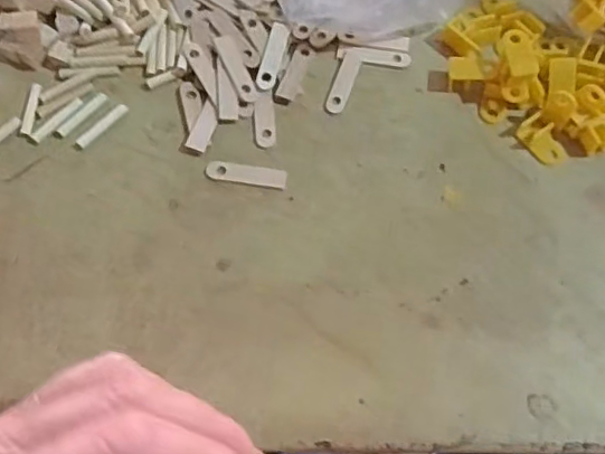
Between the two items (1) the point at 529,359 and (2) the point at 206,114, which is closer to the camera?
(1) the point at 529,359

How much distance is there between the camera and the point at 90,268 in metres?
0.301

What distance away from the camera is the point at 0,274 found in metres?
0.299

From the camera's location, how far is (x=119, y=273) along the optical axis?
0.983 feet

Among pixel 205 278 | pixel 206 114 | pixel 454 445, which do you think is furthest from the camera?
pixel 206 114

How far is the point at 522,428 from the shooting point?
0.268m

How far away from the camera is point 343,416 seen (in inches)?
10.67

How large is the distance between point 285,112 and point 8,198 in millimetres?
140

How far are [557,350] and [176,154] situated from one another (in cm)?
20.1

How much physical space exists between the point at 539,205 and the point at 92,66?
0.238 m

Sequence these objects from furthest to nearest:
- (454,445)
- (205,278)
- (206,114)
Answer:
(206,114)
(205,278)
(454,445)

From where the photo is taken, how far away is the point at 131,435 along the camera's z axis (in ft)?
0.538

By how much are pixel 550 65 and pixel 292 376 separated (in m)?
0.206

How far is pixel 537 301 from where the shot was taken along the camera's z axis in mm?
291

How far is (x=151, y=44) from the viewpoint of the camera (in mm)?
342

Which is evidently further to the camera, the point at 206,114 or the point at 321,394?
the point at 206,114

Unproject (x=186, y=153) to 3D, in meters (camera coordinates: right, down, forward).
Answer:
(-0.057, -0.036, 0.322)

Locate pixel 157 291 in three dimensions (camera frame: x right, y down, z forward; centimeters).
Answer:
(-6.5, 2.9, 29.6)

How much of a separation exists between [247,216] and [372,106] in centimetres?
8.8

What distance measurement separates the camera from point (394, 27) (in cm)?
35.3

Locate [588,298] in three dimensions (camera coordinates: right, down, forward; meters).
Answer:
(0.132, 0.033, 0.291)

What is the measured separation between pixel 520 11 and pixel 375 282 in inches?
6.97

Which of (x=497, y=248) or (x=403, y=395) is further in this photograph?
(x=497, y=248)
